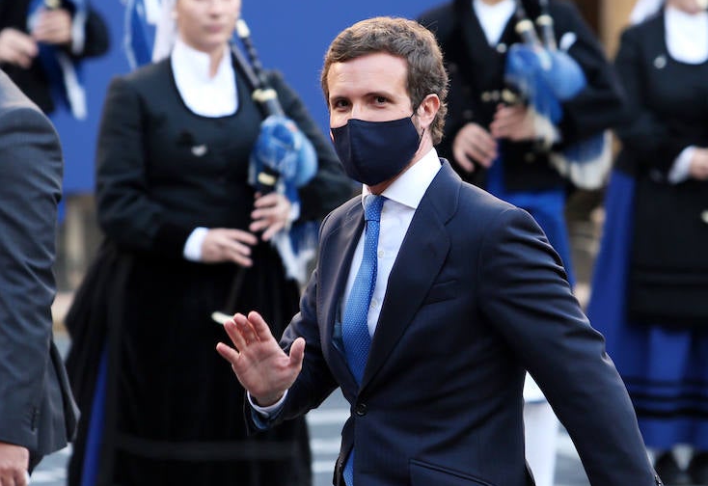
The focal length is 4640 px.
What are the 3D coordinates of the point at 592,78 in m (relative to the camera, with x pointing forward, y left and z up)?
(16.33, -0.84, 0.58)

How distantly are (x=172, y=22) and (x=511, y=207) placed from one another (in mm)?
5015

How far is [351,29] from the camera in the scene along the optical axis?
8.45 m

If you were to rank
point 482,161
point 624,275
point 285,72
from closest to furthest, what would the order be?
1. point 482,161
2. point 624,275
3. point 285,72

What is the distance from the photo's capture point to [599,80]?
1633 centimetres

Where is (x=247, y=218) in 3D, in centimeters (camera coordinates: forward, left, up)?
(1315, 30, 7)

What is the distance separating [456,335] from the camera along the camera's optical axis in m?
8.27

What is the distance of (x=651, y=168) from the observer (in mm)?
18643

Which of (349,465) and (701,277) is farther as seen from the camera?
(701,277)

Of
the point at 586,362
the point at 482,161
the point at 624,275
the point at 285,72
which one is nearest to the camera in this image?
the point at 586,362

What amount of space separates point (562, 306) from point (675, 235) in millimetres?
10512

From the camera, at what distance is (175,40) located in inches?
524

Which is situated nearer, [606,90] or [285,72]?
[606,90]

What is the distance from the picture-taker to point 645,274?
1866 cm

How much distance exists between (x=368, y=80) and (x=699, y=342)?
419 inches

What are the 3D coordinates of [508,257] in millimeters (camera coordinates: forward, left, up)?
(8211, -274, -26)

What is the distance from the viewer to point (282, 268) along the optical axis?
1330cm

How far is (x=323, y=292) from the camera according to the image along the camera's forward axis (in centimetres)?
873

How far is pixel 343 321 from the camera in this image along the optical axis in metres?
8.54

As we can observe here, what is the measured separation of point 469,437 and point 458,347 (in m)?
0.16

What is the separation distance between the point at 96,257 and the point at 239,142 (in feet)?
2.47

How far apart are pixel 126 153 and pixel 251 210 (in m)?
0.42
